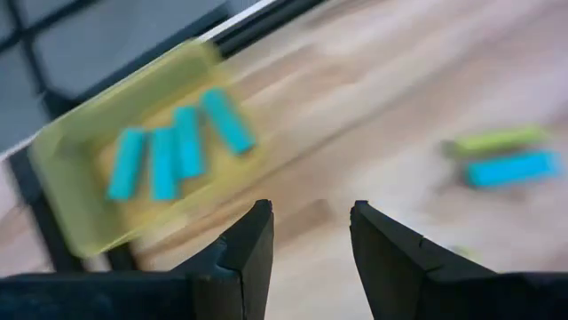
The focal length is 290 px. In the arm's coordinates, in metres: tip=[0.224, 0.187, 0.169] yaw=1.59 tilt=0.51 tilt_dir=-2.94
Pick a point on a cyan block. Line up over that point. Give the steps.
Cyan block: pixel (121, 190)
Where the gripper would land: (316, 209)
Gap right in the picture: about -0.200 m
Gap up in the picture: about 0.020 m
Picture right, in the arm's axes = (cos(yaw), sin(yaw)) = (cos(1.59), sin(1.59)) = (-0.019, 1.000)
Picture up, in the arm's axes = (-sin(yaw), cos(yaw)) = (-1.000, -0.019)
Move = gap right * picture right + gap up * picture up = -0.200 * (-0.019, 1.000) + 0.020 * (-1.000, -0.019) = (-0.016, -0.200) m
Goal = tip + move = (0.224, 0.187) + (-0.016, -0.200) = (0.208, -0.013) m
Distance to move = sqrt((-0.016)^2 + (-0.200)^2) = 0.201 m
Already lined up (within 0.02 m)? 0.201 >= 0.02, so no
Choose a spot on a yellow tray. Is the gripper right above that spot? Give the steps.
Yellow tray: pixel (74, 146)
Where the gripper would land: (316, 209)
Gap right in the picture: about -0.246 m
Gap up in the picture: about 0.065 m
Picture right, in the arm's axes = (cos(yaw), sin(yaw)) = (cos(1.59), sin(1.59)) = (-0.019, 1.000)
Picture up, in the arm's axes = (-sin(yaw), cos(yaw)) = (-1.000, -0.019)
Move = gap right * picture right + gap up * picture up = -0.246 * (-0.019, 1.000) + 0.065 * (-1.000, -0.019) = (-0.060, -0.247) m
Goal = tip + move = (0.224, 0.187) + (-0.060, -0.247) = (0.164, -0.060) m
Distance to move = sqrt((-0.060)^2 + (-0.247)^2) = 0.254 m
Lined up (within 0.02 m)? 0.254 >= 0.02, so no
